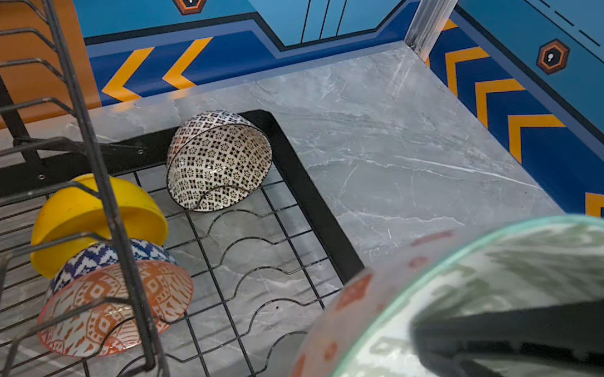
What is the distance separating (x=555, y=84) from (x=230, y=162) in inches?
20.51

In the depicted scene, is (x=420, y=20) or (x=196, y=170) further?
(x=420, y=20)

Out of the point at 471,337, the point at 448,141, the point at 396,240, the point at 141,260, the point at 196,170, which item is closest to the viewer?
the point at 471,337

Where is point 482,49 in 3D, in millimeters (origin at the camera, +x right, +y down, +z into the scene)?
(313, -225, 685)

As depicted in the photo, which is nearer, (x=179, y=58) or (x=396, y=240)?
(x=396, y=240)

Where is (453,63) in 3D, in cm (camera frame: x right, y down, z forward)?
(28.5, -21.9, 73.9)

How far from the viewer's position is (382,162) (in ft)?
1.783

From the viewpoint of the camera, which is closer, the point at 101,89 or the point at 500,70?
the point at 101,89

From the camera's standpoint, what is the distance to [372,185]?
0.514 meters

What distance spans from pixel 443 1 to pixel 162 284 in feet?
2.189

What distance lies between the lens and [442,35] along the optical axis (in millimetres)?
745

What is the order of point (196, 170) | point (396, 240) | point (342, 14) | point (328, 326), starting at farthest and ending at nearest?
point (342, 14), point (396, 240), point (196, 170), point (328, 326)

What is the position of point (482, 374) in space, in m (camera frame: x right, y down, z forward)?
(0.055, 0.054, 0.114)

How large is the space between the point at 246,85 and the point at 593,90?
19.59 inches

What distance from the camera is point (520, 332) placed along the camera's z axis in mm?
100

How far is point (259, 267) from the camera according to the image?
0.398m

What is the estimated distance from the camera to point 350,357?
7.2cm

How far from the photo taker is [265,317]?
0.372m

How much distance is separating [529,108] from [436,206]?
269 mm

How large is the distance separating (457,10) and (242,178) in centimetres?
53.2

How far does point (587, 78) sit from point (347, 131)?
0.345 meters

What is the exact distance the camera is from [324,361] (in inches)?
3.03

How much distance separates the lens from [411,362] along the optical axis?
0.128 metres
